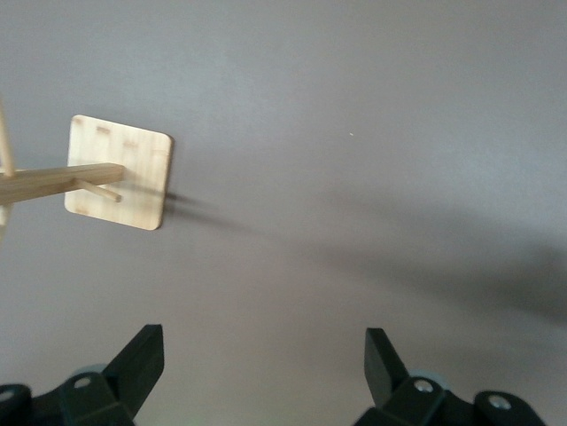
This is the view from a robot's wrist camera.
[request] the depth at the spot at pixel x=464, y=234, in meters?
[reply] 0.561 m
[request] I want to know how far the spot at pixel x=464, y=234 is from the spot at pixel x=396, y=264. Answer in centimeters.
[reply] 12.0 cm
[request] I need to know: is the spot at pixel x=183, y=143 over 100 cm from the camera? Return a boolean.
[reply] false
